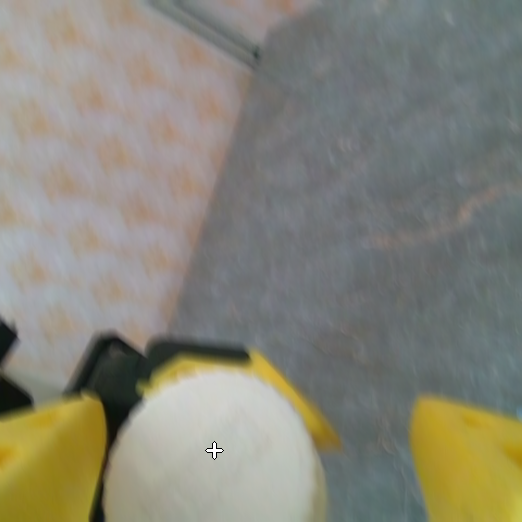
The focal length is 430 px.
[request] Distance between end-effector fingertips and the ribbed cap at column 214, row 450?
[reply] 1.6 centimetres.
